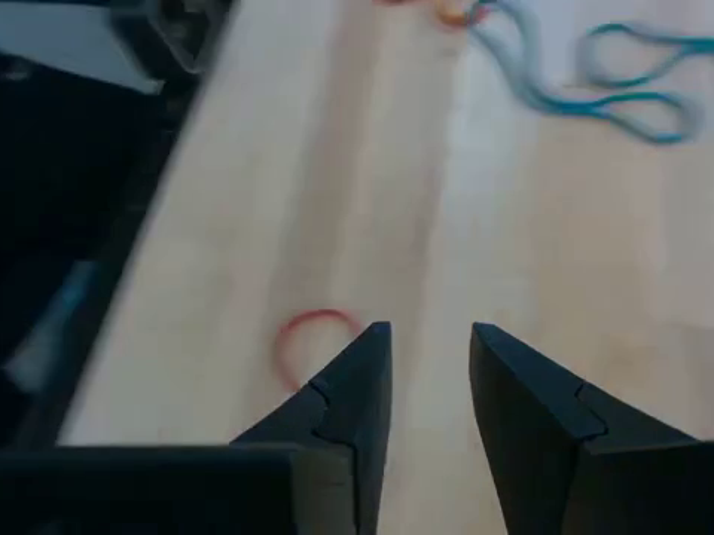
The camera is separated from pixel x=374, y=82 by 257 mm.
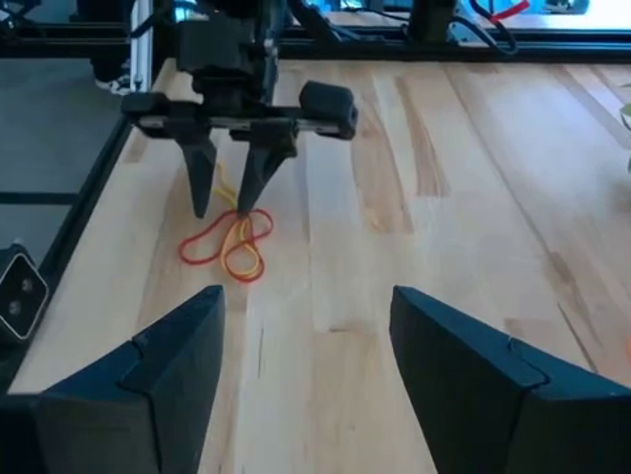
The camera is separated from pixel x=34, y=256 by 311 mm.
